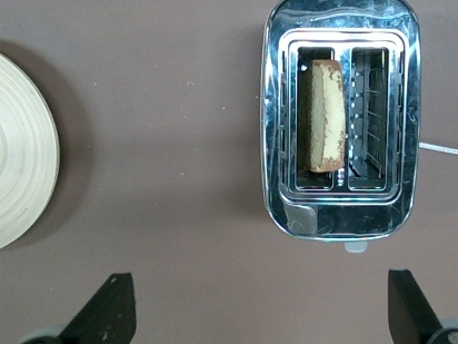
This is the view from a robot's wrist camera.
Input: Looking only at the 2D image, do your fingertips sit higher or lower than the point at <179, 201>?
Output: lower
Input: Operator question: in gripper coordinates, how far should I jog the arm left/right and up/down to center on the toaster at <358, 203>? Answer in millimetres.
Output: 80 millimetres to the right, 49 millimetres down
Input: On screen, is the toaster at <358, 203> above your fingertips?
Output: yes
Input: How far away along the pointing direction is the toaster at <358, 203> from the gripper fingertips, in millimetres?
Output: 253 millimetres
